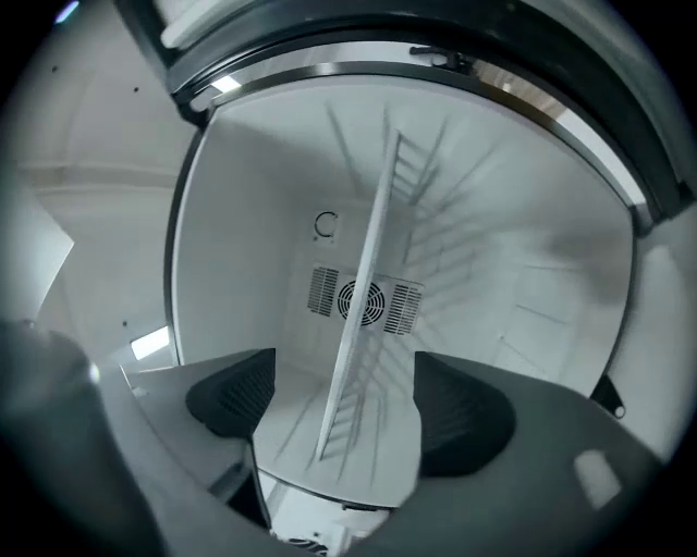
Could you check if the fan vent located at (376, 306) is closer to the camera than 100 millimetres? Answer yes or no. no
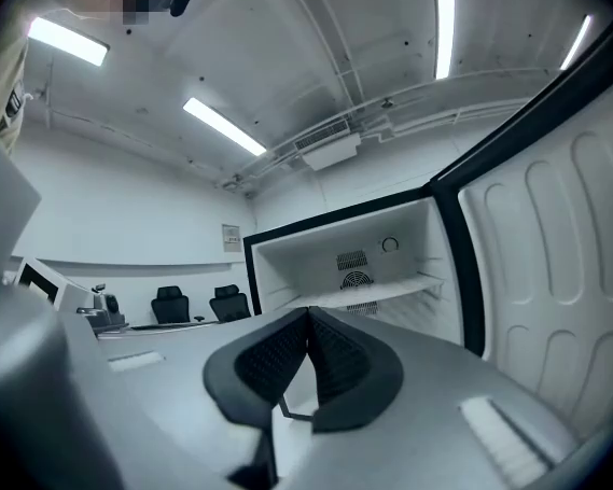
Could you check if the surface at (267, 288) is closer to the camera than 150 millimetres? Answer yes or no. no
